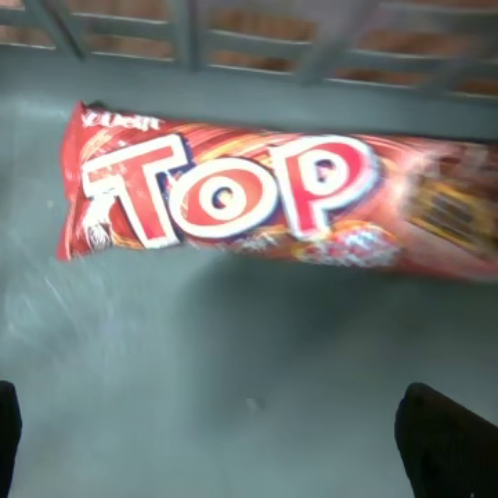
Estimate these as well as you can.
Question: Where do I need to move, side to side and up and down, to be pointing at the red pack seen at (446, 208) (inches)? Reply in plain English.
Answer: 3.1 inches to the right and 0.8 inches up, roughly.

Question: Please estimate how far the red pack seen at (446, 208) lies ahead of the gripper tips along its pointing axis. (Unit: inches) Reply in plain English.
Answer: Estimated 2.5 inches.

